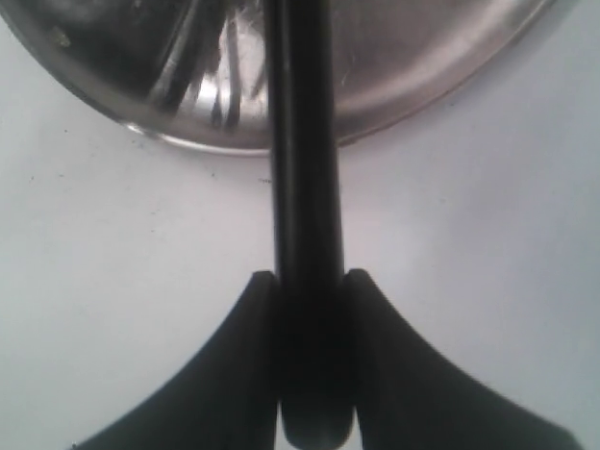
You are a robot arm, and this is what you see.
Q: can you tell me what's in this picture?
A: a gripper's dark fingers are holding a long black rod-like object above a pale surface, with part of a shiny, rounded metal item behind it at the top.
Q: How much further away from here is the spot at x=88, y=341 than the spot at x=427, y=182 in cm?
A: The front-to-back separation from the spot at x=427, y=182 back to the spot at x=88, y=341 is 3.4 centimeters.
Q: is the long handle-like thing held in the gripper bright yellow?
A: no, it's black
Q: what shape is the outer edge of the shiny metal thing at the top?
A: round and curved
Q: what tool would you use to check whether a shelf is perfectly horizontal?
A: a spirit level
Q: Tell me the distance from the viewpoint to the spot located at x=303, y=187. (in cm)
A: The distance between the lens and the spot located at x=303, y=187 is 10.9 centimeters.
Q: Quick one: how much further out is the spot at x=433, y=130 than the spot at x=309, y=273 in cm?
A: The spot at x=433, y=130 is more remote from the camera than the spot at x=309, y=273 by 8.4 centimeters.
